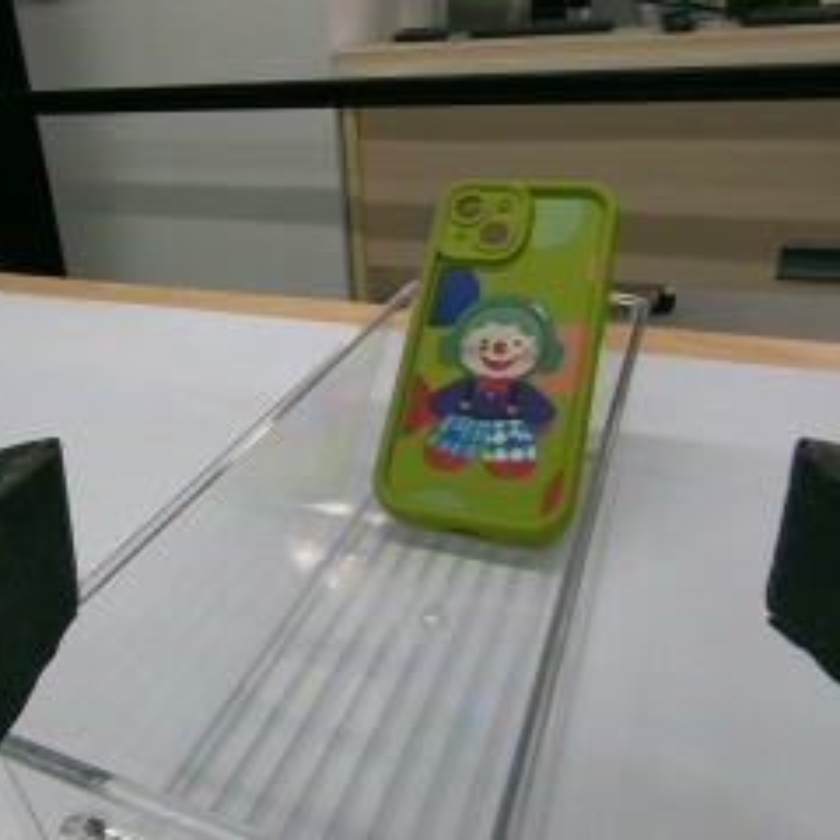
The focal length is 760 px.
Measure the width of the phone from the image. A rough figure will do.
3 inches
Can you see whether the phone or the tray is farther from the camera?
the phone
